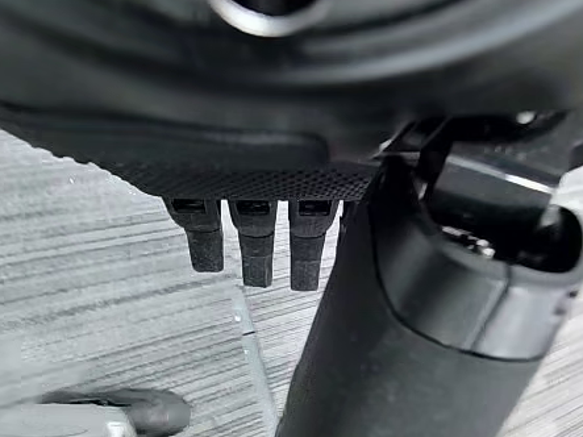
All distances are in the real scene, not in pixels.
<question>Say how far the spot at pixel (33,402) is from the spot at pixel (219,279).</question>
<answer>around 0.285 meters</answer>
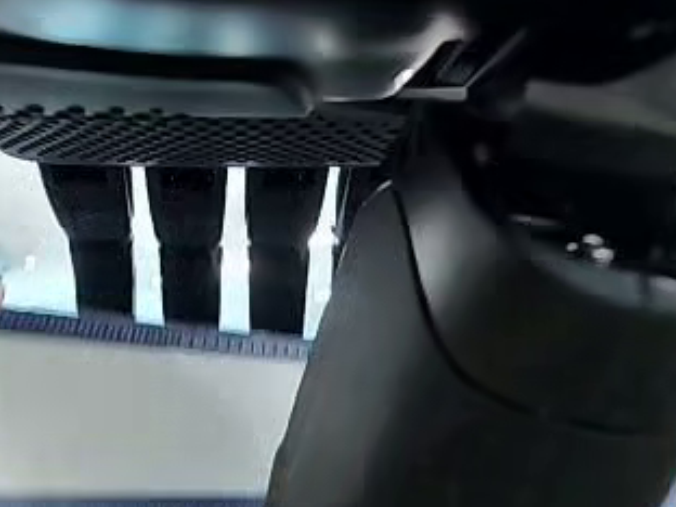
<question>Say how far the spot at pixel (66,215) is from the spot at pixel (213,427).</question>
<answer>around 0.056 meters</answer>
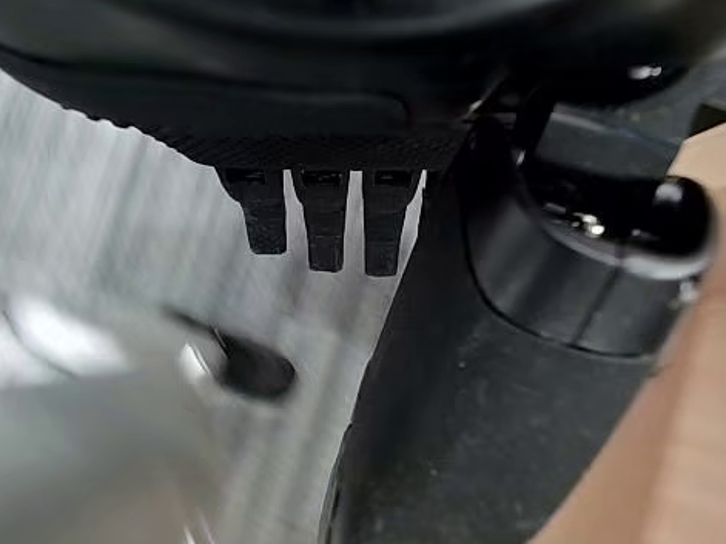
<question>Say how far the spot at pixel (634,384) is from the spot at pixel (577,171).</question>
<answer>around 0.030 meters</answer>
